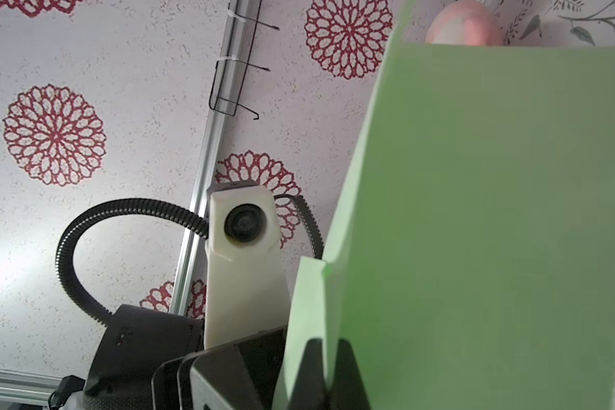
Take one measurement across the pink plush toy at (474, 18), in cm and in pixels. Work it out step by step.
Actual size ~ 6.9 cm
Opposite edges: (436, 16), (496, 20)
Size in pixels = sqrt((496 - 436)**2 + (20 - 16)**2) = 60 px
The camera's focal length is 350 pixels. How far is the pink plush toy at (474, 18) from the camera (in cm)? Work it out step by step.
Distance from the camera = focal length * actual size / size in pixels = 350 * 6.9 / 60 = 40.2 cm
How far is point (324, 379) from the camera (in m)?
0.076
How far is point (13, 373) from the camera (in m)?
0.653
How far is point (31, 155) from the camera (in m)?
0.599
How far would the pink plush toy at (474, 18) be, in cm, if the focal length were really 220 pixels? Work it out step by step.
Distance from the camera = focal length * actual size / size in pixels = 220 * 6.9 / 60 = 25.3 cm
